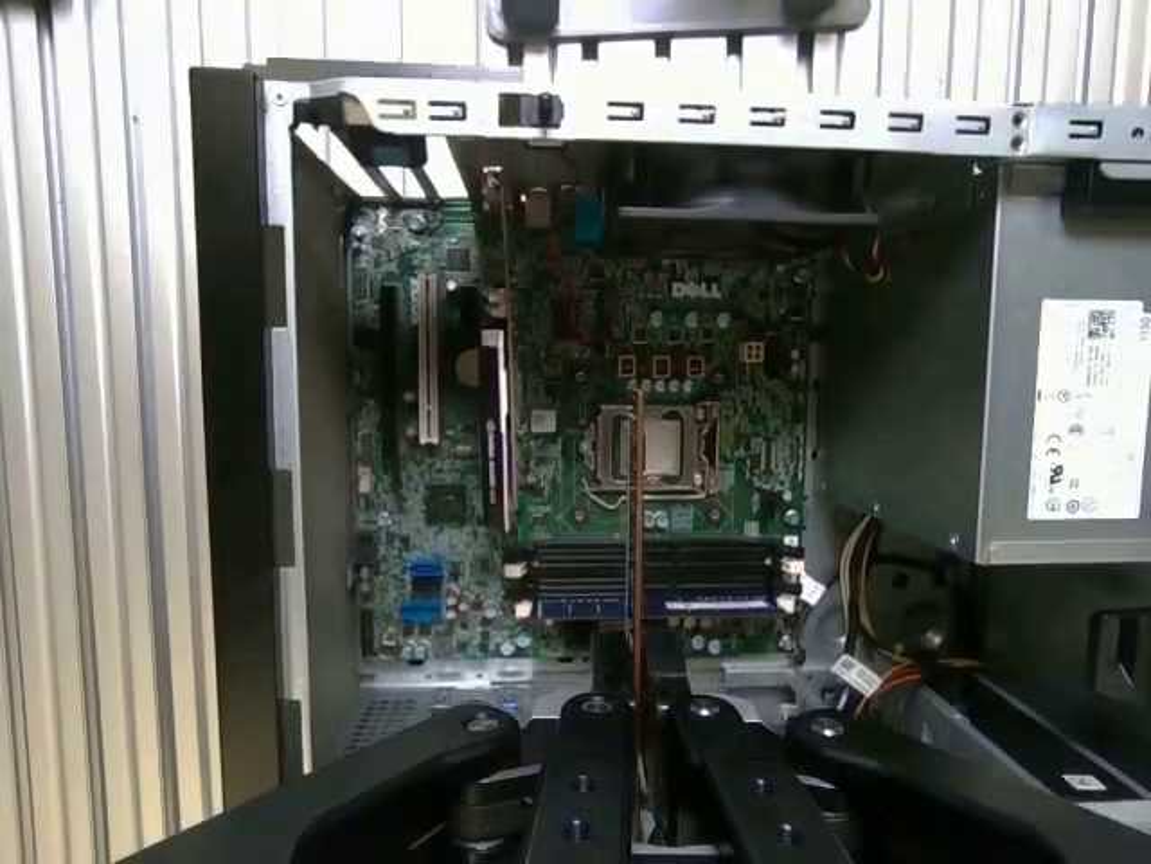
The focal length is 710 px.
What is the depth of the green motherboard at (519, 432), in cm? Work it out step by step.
True span ≈ 24.4 cm
Endpoints: (353, 434), (804, 429)
Span in the image = sqrt((804 - 353)^2 + (434 - 429)^2) = 451 px
Distance from the camera = focal length * true span / span in the image = 710 * 24.4 / 451 = 38.4 cm
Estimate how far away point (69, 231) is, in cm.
37.0
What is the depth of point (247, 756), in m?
0.232
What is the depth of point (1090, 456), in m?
0.252
